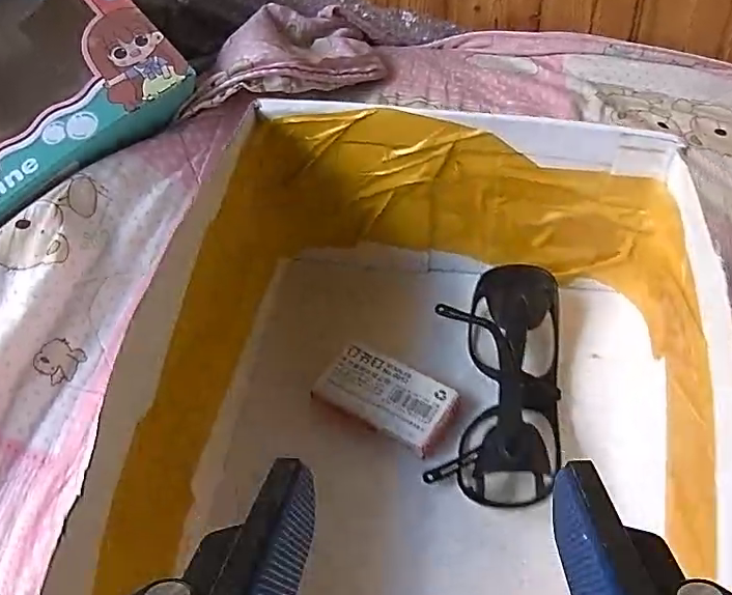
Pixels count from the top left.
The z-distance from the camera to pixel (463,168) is 0.326 m.
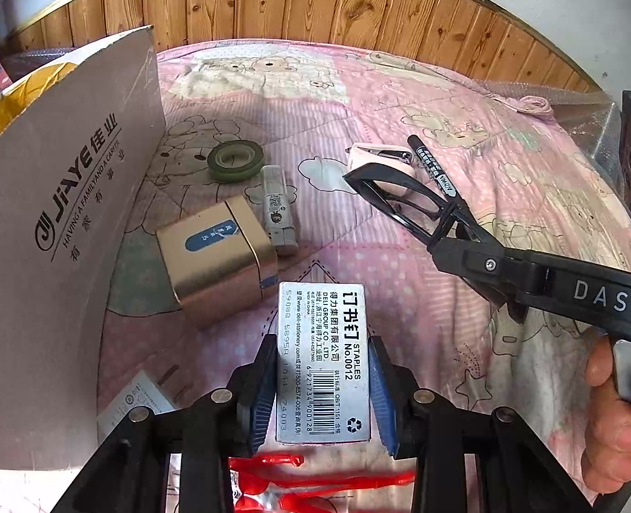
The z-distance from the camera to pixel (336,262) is 0.182 m.
